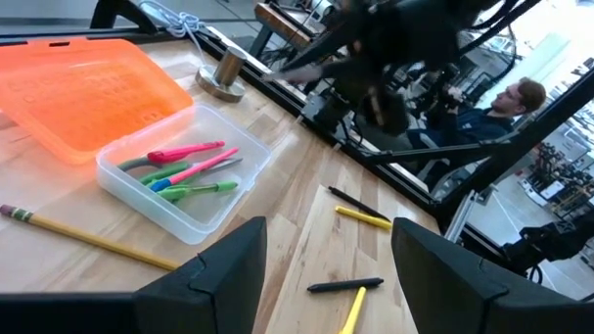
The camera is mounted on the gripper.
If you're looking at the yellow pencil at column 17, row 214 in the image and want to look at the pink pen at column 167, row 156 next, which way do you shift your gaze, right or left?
Right.
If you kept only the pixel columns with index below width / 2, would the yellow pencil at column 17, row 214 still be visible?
Yes.
